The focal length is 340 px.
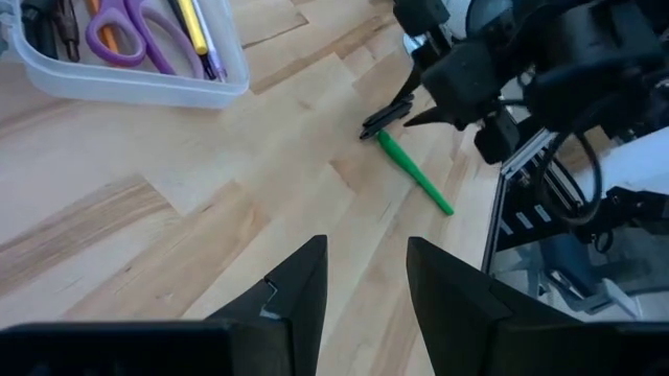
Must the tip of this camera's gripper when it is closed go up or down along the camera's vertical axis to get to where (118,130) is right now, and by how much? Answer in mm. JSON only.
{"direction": "up", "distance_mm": 59}

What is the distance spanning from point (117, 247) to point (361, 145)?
9.93 inches

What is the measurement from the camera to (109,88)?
0.664 ft

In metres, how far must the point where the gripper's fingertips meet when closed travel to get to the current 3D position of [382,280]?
0.213

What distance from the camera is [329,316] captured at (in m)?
0.260

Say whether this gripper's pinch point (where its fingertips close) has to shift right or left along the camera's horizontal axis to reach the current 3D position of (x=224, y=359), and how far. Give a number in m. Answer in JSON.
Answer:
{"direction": "left", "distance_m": 0.022}

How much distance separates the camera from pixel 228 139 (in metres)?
0.269

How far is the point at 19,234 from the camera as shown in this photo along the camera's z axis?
0.551 ft

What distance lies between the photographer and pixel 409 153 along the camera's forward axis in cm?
43.5

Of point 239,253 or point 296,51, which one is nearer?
point 239,253

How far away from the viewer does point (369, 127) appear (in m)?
0.389

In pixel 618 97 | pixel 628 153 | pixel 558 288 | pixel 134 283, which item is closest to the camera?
pixel 134 283

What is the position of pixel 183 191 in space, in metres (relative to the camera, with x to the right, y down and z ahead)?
(-0.104, 0.000, 0.228)

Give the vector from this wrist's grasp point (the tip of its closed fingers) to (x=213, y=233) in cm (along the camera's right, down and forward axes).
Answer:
(-9.4, 0.9, 12.1)

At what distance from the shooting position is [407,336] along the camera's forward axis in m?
0.302

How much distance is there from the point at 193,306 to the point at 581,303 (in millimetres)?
2418

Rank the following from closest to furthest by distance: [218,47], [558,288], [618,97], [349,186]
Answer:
[618,97] → [218,47] → [349,186] → [558,288]

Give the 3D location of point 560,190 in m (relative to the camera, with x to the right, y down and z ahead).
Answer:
(0.473, -0.003, 0.710)

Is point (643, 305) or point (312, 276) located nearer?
point (312, 276)

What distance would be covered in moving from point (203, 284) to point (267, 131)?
0.143m

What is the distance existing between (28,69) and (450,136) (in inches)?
19.24

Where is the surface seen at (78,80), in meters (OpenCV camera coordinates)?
(-0.145, -0.062, 0.187)

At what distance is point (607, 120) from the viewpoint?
0.785 ft

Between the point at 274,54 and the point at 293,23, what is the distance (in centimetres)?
7.1

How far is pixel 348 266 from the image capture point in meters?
0.293

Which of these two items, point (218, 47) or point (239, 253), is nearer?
point (239, 253)

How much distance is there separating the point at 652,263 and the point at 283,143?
2.477m
